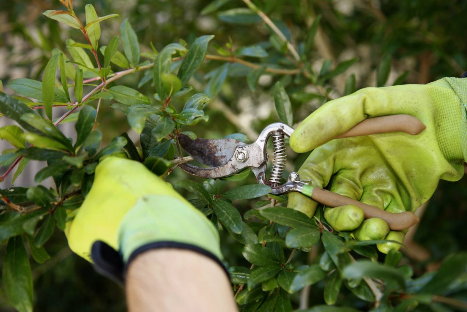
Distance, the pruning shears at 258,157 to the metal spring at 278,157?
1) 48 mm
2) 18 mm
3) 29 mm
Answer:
2
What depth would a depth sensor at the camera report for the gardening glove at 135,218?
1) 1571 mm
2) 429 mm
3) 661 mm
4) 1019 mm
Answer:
2
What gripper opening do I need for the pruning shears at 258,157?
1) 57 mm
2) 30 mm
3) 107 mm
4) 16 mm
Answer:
1
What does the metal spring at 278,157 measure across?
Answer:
11 mm.
